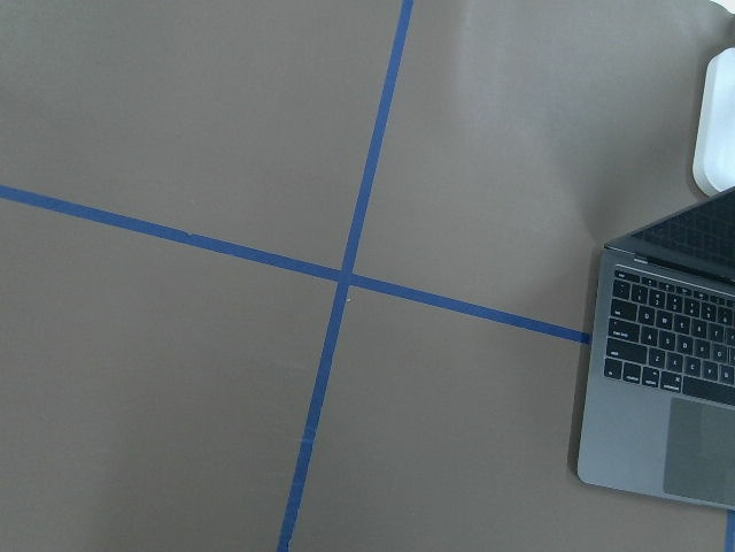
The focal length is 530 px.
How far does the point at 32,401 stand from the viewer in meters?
0.400

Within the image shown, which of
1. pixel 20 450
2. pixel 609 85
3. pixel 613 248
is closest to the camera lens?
pixel 20 450

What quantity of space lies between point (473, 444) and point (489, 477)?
1.22 inches

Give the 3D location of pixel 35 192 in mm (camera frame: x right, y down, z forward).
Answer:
(-266, -68, 425)

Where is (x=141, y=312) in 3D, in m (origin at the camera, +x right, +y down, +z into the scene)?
(-0.180, 0.027, 0.425)

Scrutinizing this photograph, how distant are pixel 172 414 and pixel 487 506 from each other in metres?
0.270

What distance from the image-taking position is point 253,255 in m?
0.450

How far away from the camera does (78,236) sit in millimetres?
426

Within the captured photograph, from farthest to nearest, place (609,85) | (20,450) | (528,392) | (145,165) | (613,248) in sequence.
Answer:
1. (609,85)
2. (613,248)
3. (528,392)
4. (145,165)
5. (20,450)

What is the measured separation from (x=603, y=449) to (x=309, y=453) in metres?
0.258

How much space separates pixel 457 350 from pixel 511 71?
0.918 ft

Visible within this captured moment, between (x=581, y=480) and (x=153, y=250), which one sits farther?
(x=581, y=480)

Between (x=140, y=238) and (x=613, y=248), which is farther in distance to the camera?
(x=613, y=248)

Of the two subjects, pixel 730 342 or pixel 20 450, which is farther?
pixel 730 342

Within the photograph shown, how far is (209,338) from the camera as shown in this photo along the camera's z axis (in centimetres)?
43.2

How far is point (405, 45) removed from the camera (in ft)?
1.670

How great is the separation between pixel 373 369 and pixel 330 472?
0.293ft

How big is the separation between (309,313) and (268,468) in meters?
0.128

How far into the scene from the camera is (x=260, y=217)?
1.495ft

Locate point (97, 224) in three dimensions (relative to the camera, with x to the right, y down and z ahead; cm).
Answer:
(-21.8, -4.3, 43.0)

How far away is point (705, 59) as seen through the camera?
574mm

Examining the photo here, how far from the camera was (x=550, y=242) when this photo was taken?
1.651 feet

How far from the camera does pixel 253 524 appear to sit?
16.32 inches
